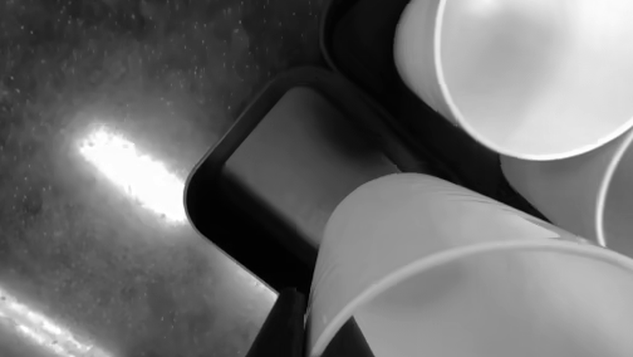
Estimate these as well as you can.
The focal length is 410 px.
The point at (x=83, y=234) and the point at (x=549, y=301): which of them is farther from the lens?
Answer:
The point at (x=83, y=234).
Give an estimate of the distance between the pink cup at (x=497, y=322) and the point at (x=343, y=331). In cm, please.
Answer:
About 8.3 centimetres.
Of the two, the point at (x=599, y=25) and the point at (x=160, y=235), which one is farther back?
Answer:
The point at (x=160, y=235).
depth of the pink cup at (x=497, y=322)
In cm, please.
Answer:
About 13.5 centimetres.
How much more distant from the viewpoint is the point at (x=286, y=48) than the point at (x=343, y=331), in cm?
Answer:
About 12.7 centimetres.
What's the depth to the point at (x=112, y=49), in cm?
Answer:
About 19.1 centimetres.
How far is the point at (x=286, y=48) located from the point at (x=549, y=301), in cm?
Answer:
About 15.2 centimetres.
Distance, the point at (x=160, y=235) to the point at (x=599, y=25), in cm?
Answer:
About 20.6 centimetres.
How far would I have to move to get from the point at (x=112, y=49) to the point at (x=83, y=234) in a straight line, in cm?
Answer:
About 9.7 centimetres.
